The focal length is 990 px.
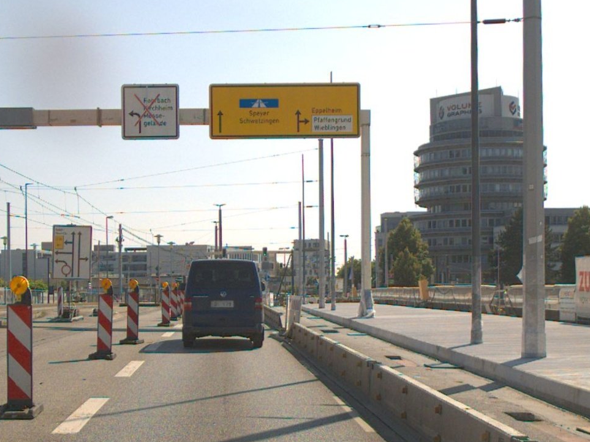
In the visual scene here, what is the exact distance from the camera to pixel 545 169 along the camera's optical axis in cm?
1742

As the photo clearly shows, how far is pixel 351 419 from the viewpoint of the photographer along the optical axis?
423 inches

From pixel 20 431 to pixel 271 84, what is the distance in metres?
29.5

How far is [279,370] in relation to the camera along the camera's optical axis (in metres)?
16.6

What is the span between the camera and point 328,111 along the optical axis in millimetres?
38458

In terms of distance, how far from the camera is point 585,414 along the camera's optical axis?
40.3 feet

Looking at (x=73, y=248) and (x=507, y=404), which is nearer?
(x=507, y=404)

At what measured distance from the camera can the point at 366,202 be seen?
38602mm

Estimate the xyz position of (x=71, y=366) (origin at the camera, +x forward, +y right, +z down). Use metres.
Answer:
(17.01, -3.89, 2.42)

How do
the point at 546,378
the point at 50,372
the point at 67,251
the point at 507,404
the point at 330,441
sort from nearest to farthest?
the point at 330,441 → the point at 507,404 → the point at 546,378 → the point at 50,372 → the point at 67,251

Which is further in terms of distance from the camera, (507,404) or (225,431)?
(507,404)

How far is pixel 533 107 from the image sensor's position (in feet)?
57.2

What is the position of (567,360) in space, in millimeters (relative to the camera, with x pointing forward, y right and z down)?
(16426, 4459, 2180)

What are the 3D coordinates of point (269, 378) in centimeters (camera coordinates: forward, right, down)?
(1534, -39, 233)

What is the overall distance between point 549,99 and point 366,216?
21579mm

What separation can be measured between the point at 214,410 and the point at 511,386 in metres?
5.72

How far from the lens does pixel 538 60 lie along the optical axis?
17.5 metres

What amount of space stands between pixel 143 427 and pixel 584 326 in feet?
59.8

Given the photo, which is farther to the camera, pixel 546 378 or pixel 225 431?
pixel 546 378

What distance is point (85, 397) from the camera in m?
12.6

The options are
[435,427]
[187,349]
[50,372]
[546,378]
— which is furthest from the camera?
[187,349]

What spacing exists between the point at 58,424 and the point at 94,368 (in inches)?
260

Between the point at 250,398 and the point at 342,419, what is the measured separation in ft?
7.13
